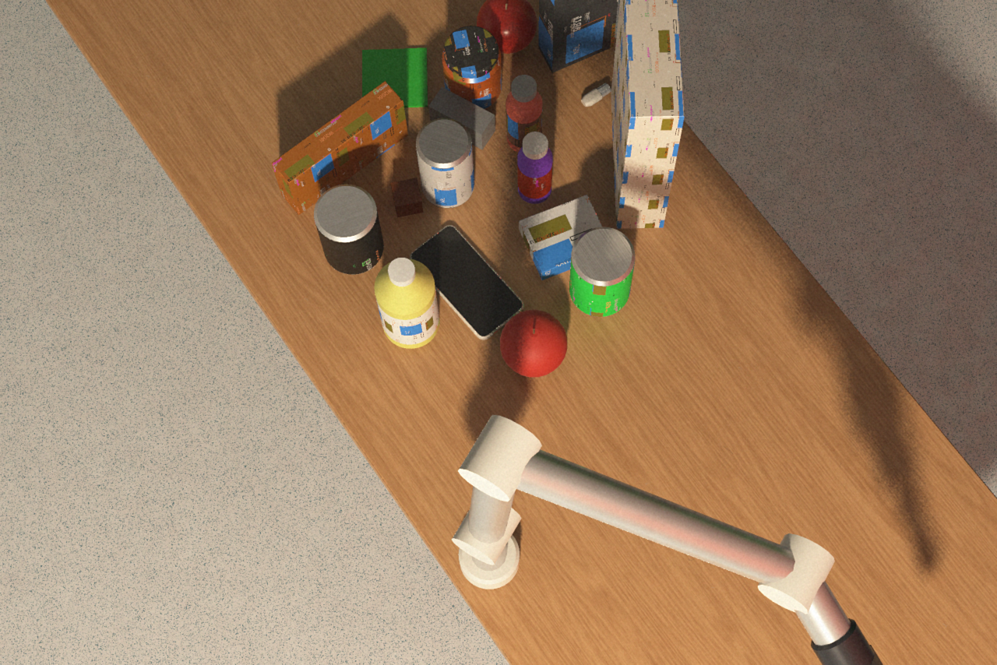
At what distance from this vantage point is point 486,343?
79.86 inches

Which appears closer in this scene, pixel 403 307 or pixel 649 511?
pixel 649 511

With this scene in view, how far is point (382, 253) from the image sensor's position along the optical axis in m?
2.061

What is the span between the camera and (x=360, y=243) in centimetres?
197.5

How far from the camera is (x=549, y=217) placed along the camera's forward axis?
2.054 metres

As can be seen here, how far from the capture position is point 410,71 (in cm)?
215.1

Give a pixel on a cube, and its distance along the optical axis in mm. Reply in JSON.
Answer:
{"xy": [406, 197], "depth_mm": 2059}

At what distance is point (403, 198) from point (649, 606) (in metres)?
0.574

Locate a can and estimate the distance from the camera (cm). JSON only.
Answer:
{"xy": [445, 162], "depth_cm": 197.6}

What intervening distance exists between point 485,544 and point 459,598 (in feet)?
2.761

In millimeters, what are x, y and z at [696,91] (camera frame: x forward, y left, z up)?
(2872, -338, 411)

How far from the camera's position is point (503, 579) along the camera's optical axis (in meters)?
1.898

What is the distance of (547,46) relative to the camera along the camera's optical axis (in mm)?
2114

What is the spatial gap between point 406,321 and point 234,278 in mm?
896

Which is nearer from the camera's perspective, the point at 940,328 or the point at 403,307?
the point at 403,307

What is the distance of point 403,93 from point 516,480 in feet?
2.649

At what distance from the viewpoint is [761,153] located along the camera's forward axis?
9.284 ft

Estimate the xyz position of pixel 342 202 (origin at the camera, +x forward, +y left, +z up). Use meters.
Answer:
(1.974, 0.183, 0.153)

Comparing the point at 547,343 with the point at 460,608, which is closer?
the point at 547,343
